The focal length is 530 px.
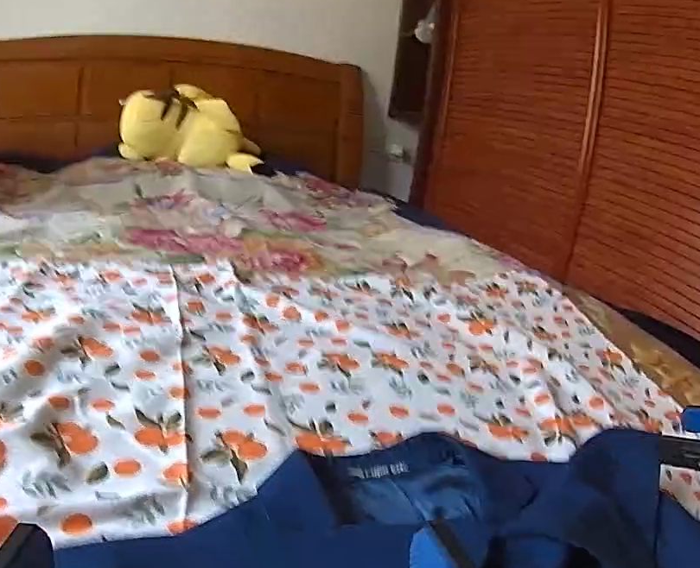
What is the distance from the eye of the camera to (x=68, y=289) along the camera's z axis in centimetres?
61.9

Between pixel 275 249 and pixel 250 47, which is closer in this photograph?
pixel 275 249

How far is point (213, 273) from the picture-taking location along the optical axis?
74.4 centimetres

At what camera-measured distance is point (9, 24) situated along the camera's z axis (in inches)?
55.30

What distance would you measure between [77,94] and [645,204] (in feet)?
5.279

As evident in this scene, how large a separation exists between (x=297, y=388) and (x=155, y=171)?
1089 millimetres

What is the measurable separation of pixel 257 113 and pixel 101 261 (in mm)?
1170

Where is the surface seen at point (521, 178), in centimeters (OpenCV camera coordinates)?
(46.7, -29.6, 137.9)

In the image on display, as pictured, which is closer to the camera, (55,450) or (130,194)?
(55,450)

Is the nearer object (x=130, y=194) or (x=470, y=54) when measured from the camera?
(x=130, y=194)

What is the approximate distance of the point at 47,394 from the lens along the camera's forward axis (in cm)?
38.1

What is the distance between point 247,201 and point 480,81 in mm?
803

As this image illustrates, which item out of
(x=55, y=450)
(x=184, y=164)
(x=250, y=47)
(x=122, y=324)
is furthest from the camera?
(x=250, y=47)

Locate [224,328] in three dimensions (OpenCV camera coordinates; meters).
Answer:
(-0.141, 0.049, 0.590)

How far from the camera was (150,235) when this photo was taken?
95.2 cm

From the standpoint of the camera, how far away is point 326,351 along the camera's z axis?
59.1 centimetres

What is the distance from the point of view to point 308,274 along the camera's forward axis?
864mm

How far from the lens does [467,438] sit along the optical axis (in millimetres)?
461

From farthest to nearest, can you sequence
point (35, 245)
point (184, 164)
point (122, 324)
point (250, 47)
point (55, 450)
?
point (250, 47), point (184, 164), point (35, 245), point (122, 324), point (55, 450)

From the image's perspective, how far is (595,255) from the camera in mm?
1146

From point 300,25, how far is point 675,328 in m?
1.603

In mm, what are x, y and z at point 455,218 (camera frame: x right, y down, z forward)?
(330, -208, 1635)

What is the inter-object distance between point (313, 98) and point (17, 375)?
167.0cm
